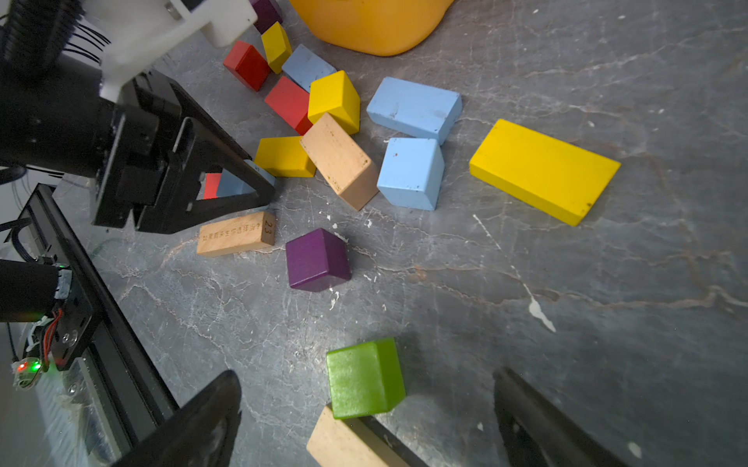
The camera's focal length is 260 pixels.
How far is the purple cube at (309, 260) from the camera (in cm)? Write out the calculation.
Physical size ~ 3.9 cm
Edge pixels: (287, 265), (347, 254)
Size in pixels = sqrt((347 - 287)**2 + (265 - 254)**2) = 61 px
Depth = focal length * physical size / size in pixels = 260 * 3.9 / 61 = 16.6 cm
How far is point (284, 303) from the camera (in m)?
0.20
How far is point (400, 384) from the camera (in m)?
0.14
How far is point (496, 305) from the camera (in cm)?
13.9
